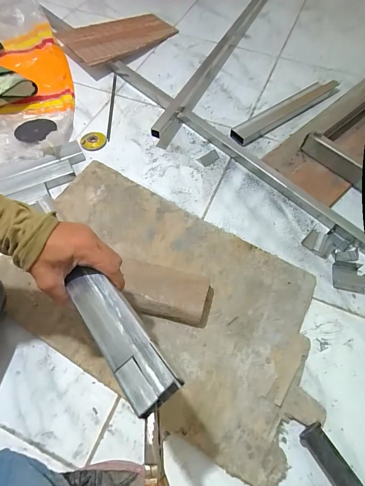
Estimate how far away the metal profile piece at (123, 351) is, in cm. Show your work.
Edges: (71, 270), (164, 403)
Physical size ≈ 18.1 cm
Size in the image = √((164 − 71)² + (403 − 270)²) = 162 px
Focal length ≈ 290 px
Depth = focal length × physical size / size in the image = 290 × 18.1 / 162 = 32.4 cm
